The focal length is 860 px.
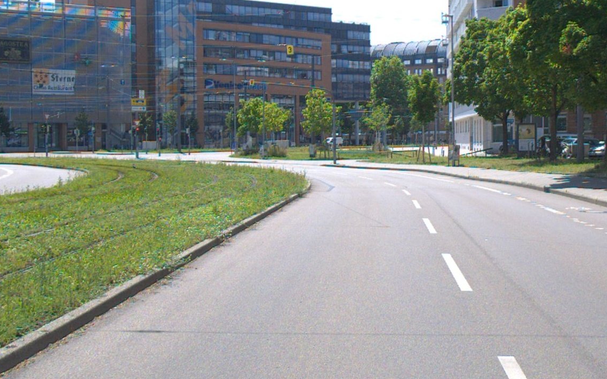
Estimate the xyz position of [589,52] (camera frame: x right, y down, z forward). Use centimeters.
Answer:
(958, -438, 2799)

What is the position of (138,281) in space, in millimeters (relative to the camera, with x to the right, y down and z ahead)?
(-1689, 896, 9174)

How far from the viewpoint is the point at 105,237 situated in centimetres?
1354

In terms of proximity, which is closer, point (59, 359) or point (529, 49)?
point (59, 359)

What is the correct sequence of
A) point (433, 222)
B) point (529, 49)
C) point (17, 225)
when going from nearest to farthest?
point (17, 225) < point (433, 222) < point (529, 49)

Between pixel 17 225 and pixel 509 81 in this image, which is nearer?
pixel 17 225

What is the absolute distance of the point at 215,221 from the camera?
1592 centimetres

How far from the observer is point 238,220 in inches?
595

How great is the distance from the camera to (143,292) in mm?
8970

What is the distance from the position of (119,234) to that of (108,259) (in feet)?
10.8

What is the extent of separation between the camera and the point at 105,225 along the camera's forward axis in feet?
50.8

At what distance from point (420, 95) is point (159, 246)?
47897mm

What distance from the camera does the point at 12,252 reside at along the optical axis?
12077 mm

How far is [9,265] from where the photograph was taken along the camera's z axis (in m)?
10.7

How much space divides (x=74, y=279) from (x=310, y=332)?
3.13 metres

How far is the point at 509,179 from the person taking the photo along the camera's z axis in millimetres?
36202

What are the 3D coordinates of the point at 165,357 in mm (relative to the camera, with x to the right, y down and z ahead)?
(-988, 1159, 6456)

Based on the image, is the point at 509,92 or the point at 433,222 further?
the point at 509,92

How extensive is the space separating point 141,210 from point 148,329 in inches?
459

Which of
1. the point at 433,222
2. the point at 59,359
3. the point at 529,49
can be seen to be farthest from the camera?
the point at 529,49

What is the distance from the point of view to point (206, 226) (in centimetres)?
1452

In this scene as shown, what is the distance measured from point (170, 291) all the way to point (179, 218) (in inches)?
270

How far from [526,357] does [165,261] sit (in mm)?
5139
